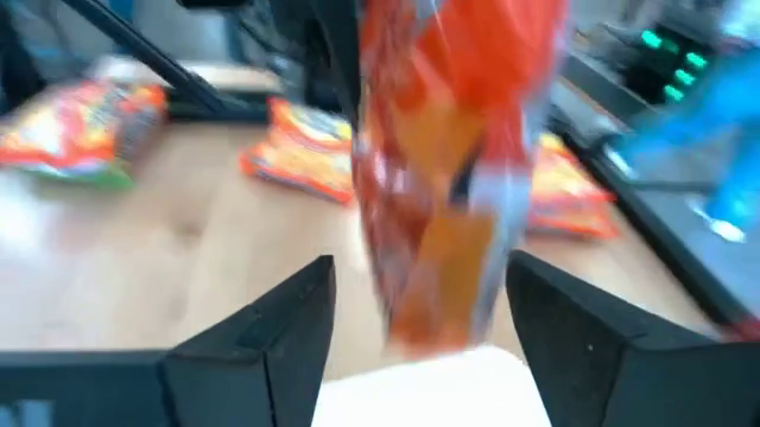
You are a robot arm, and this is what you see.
my fingertips and the packet at pixel (457, 154), less than 2 centimeters apart? (Y/N)
Answer:
N
